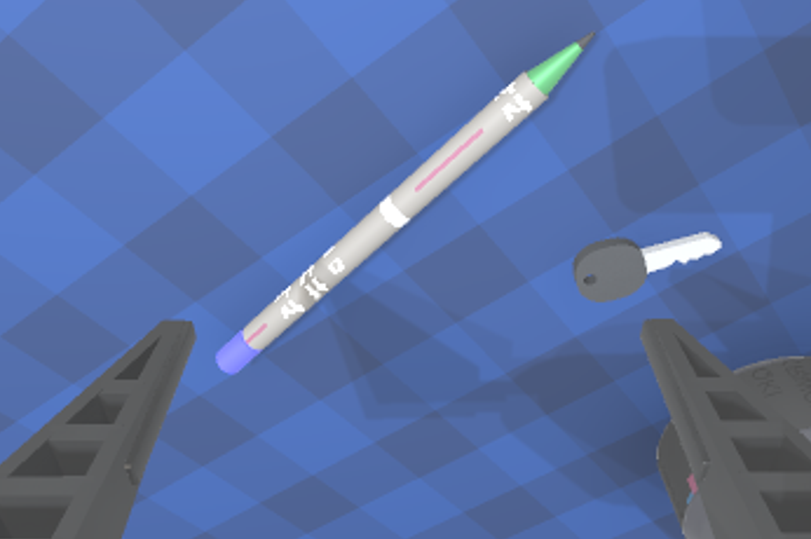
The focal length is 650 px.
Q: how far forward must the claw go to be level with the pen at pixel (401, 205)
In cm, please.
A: approximately 4.1 cm
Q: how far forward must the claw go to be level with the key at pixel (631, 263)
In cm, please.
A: approximately 4.7 cm
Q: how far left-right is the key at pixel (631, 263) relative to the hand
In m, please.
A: 0.063 m right
